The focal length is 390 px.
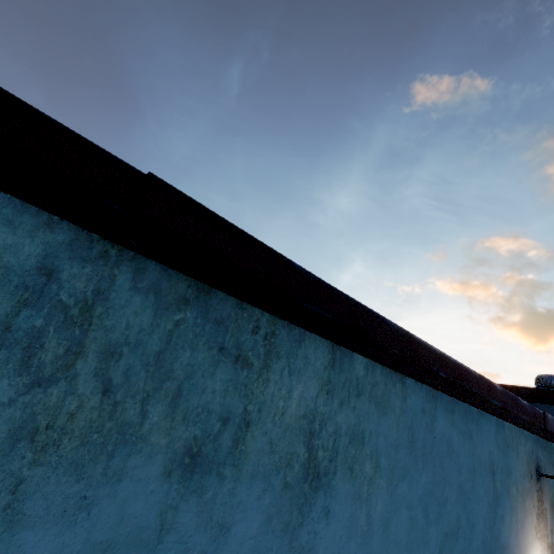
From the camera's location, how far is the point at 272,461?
1.82 metres

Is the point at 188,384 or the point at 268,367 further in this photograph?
the point at 268,367

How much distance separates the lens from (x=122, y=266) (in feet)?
4.72

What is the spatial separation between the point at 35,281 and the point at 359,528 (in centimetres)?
205

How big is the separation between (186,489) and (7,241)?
42.6 inches

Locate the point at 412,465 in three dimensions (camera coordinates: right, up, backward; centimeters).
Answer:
(90, -125, -259)

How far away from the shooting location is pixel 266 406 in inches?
71.6

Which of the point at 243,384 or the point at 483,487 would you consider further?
the point at 483,487

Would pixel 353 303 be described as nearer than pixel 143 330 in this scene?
No

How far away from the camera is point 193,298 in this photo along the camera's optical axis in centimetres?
162

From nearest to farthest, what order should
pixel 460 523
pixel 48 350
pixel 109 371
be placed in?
pixel 48 350
pixel 109 371
pixel 460 523

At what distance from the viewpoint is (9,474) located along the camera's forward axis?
46.5 inches

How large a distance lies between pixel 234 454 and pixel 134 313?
75 cm

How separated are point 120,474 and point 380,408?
1577 millimetres

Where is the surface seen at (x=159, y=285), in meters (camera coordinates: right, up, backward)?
(-0.45, -0.03, -1.53)

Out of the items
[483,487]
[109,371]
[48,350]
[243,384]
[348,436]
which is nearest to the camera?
[48,350]

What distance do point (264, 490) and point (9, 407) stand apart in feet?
3.60

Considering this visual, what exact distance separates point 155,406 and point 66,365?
1.14 ft

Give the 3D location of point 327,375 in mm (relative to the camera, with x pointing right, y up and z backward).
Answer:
(280, -537, -2117)

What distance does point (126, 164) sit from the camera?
139 cm

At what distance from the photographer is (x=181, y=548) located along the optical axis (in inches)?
59.2

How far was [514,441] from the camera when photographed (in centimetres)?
389

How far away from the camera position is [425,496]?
2.66 meters
